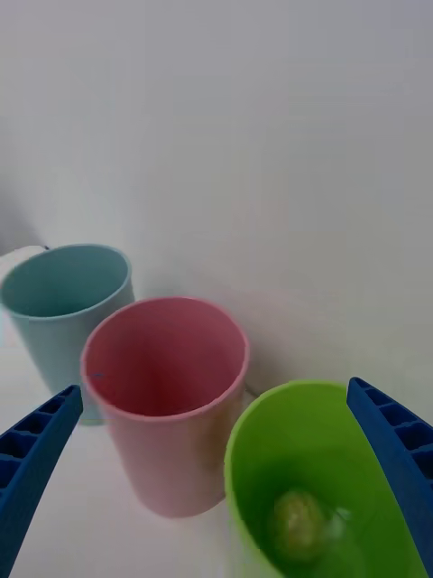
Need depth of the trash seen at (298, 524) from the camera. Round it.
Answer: around 35 centimetres
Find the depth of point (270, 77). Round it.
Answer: around 30 centimetres
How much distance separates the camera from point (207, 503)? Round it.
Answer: around 42 centimetres
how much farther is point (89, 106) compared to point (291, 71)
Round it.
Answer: around 21 centimetres
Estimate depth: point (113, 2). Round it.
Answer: around 38 centimetres
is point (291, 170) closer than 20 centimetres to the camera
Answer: no
